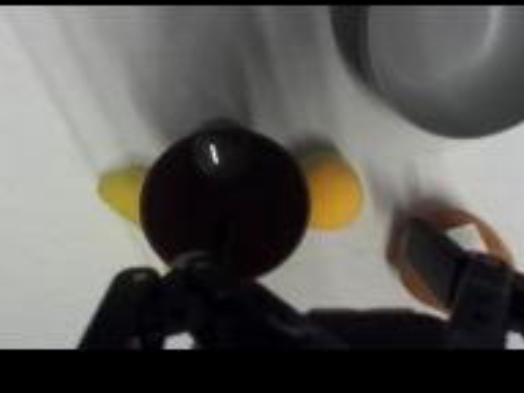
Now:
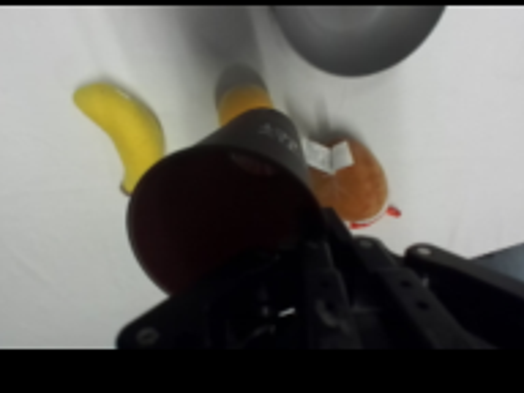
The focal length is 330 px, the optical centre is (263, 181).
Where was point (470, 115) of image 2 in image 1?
out of view
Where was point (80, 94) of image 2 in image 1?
[105, 184]
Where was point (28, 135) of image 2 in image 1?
[38, 237]
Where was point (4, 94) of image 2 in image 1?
[7, 190]
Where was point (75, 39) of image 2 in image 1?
[96, 116]
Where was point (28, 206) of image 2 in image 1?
[39, 324]
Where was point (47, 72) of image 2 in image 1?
[62, 159]
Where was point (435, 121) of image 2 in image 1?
out of view
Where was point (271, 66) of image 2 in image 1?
[347, 127]
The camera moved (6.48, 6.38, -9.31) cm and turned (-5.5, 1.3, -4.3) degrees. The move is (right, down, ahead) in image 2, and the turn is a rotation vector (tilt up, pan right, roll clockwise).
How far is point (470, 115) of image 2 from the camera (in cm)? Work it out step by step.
Same point in image 1: out of view, so can't triangulate
Depth by eye ≈ 44.1 cm
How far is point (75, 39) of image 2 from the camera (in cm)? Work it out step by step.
Same point in image 1: (96, 116)
Lens distortion: small
Without the rotation = (96, 116) rotated by (5.5, -1.3, 4.3) degrees = (89, 68)
Parallax in y = 68 − 39 = 29 px
Pixels from centre = 68 − 181 = -113 px
Depth = (focal length × move down − pixels from centre × move ahead) ÷ parallax = (330 × 6.38 − (-113) × (-9.31)) ÷ 29 = (2105.4 − 1052.03) ÷ 29 = 1053.37 ÷ 29 = 36.3 cm
